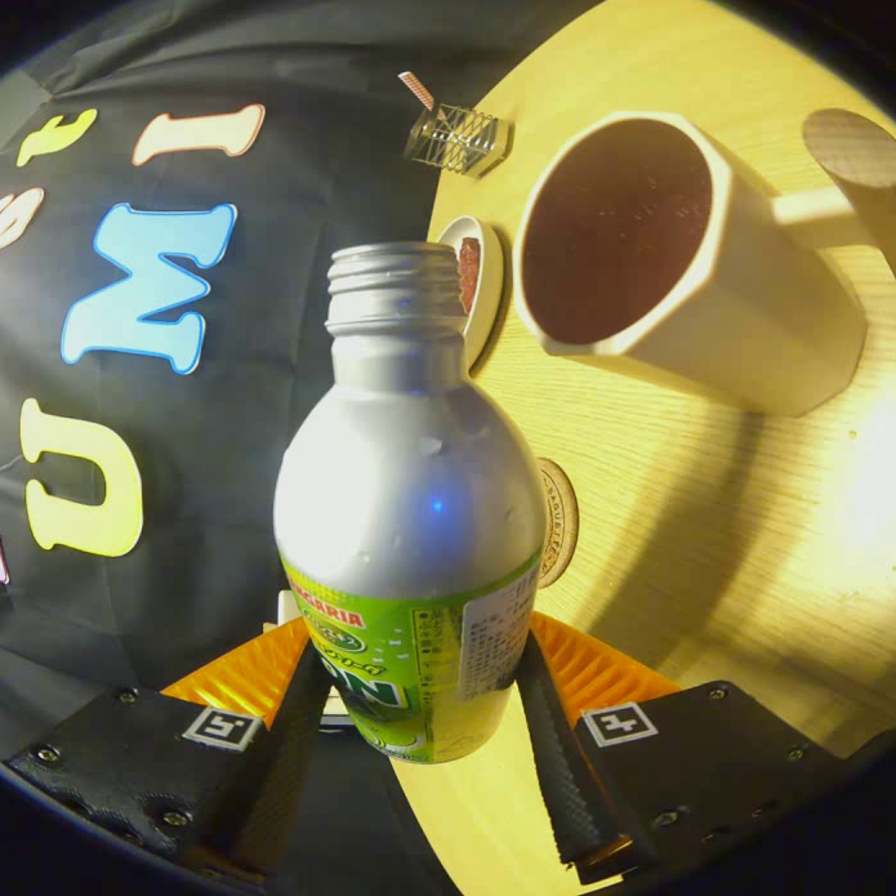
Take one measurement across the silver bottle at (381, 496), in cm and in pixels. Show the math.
True size ≈ 5.8 cm
Edge pixels: (277, 482), (546, 519)
Apparent size = √((546 - 277)² + (519 - 482)²) = 272 px
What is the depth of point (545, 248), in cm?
10.6
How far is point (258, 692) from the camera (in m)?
0.085
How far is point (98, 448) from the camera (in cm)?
55.0
